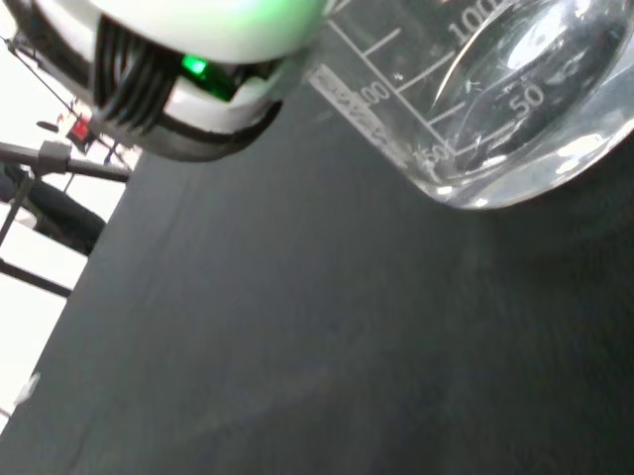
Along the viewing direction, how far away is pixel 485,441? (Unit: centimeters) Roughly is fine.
I'd estimate 12 centimeters.

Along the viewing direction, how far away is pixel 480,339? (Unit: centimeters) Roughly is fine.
I'd estimate 13 centimeters.

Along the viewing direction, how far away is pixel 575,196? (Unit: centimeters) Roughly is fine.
I'd estimate 13 centimeters.

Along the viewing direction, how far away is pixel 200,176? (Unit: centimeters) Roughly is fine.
I'd estimate 41 centimeters.

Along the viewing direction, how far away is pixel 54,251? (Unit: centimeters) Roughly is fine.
I'd estimate 161 centimeters.

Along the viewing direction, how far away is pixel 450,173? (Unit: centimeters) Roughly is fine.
I'd estimate 15 centimeters.

